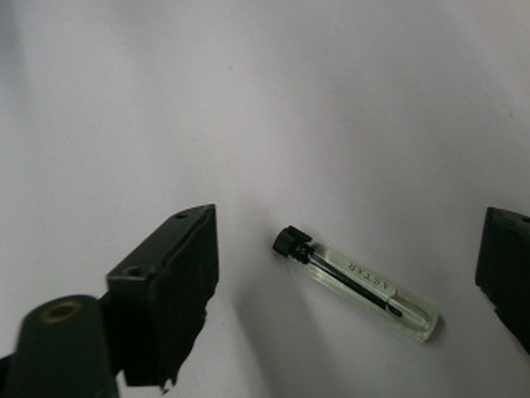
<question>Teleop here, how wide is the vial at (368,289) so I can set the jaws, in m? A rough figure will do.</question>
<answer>0.01m.</answer>
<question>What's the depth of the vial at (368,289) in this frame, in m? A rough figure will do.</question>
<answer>0.11m.</answer>
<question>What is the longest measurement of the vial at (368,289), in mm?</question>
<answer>52mm.</answer>
